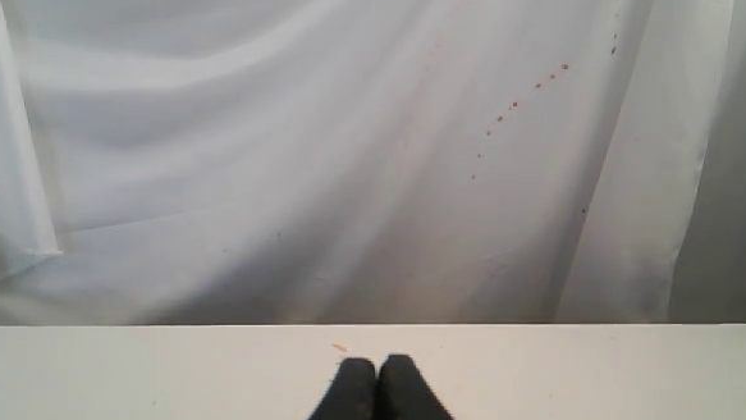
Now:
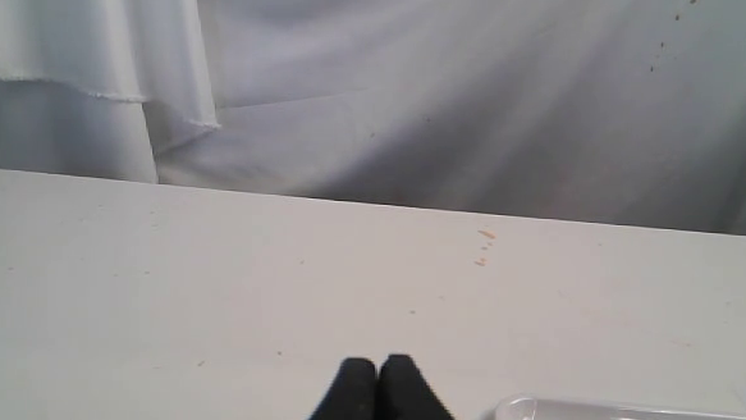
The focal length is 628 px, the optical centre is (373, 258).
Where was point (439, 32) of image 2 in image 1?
[281, 156]
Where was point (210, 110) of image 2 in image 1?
[49, 238]
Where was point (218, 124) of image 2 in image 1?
[59, 251]
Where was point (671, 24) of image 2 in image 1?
[483, 144]
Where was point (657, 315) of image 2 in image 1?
[491, 417]
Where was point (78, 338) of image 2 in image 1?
out of view
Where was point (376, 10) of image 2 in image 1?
[219, 138]
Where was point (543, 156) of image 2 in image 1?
[388, 261]
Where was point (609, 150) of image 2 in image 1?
[446, 251]
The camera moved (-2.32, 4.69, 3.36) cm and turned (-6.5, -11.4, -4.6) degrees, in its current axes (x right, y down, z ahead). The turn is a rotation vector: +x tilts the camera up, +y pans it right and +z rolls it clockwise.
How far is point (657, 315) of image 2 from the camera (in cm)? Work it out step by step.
Same point in image 1: (491, 417)
Lens distortion: small
With the camera's turn undone = (491, 417) rotated by (6.5, 11.4, 4.6) degrees = (612, 364)
Shift in y = 364 - 315 = 49 px
Pixels from centre = 364 - 258 = 106 px
Depth = (focal length * move down - pixels from centre * move ahead) / shift = (628 * 4.69 - 106 * 3.36) / 49 = (2945.32 - 356.16) / 49 = 2589.16 / 49 = 52.8 cm
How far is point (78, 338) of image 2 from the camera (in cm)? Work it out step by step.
Same point in image 1: out of view, so can't triangulate
Depth ~ 45.6 cm
